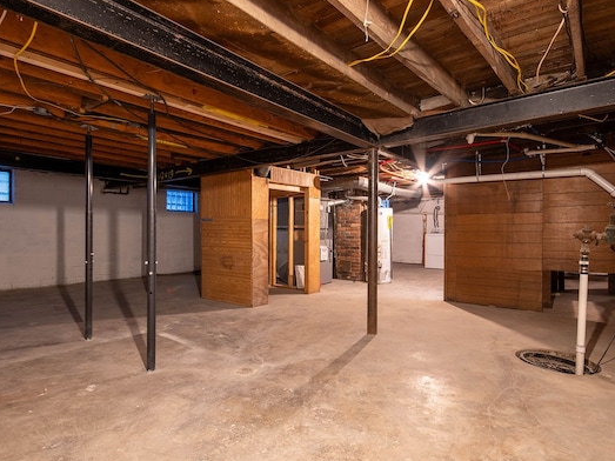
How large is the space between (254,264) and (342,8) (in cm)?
358

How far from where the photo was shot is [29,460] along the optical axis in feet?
5.45

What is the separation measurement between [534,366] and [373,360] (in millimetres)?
1211

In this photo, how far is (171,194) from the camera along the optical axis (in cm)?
834

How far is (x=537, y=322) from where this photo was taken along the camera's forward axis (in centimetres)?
391

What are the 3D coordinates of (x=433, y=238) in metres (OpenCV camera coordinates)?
(3.45, 0.20, 9.67)

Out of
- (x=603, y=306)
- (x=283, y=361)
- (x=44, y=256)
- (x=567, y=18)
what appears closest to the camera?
(x=567, y=18)

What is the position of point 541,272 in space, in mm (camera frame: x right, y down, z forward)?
(2935, 521, 4409)

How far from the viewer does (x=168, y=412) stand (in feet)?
6.78

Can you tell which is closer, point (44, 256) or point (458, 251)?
point (458, 251)

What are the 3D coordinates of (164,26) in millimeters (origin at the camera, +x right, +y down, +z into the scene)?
(-700, -999, 1744)

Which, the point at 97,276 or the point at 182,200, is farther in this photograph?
the point at 182,200

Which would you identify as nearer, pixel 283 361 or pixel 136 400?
pixel 136 400

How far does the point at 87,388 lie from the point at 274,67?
7.98 feet

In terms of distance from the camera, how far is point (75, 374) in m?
2.59

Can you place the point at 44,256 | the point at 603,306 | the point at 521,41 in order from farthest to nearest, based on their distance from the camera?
the point at 44,256 > the point at 603,306 > the point at 521,41

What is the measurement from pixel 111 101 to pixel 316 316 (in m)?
2.99

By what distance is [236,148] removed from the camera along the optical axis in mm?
4580

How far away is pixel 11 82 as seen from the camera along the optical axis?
272cm

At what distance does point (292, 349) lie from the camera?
121 inches

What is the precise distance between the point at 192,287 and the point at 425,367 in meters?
4.65

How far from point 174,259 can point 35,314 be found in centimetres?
391

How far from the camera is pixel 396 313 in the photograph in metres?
4.37
